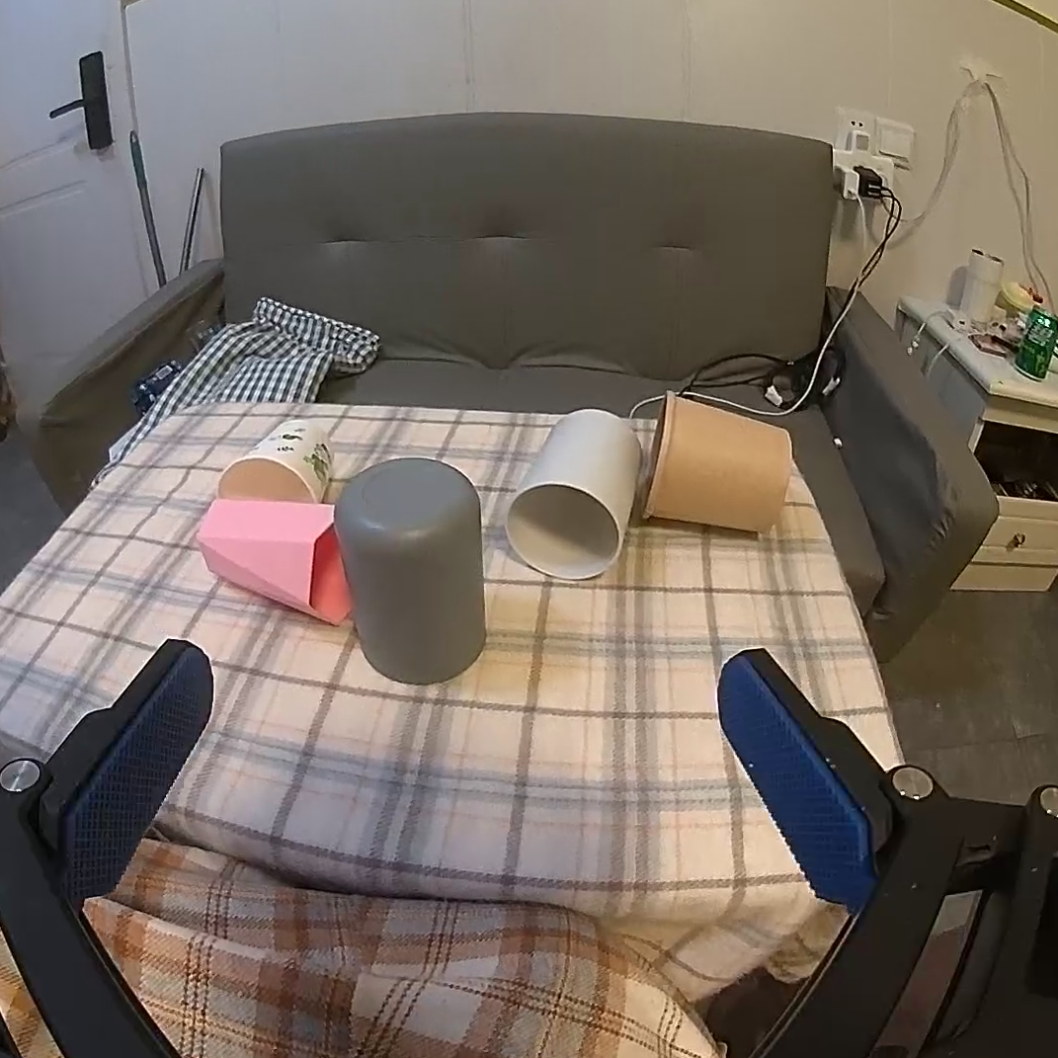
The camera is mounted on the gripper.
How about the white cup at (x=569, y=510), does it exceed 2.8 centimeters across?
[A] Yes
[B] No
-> [A]
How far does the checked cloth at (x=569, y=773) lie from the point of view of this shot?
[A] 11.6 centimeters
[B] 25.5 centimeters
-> [B]
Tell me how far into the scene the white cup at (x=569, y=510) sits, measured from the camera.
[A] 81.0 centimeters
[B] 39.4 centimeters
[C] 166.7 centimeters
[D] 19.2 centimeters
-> [B]
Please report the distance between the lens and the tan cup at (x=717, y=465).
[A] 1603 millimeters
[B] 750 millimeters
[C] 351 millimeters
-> [C]
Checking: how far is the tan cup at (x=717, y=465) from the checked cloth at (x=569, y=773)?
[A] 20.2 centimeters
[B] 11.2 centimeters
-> [A]
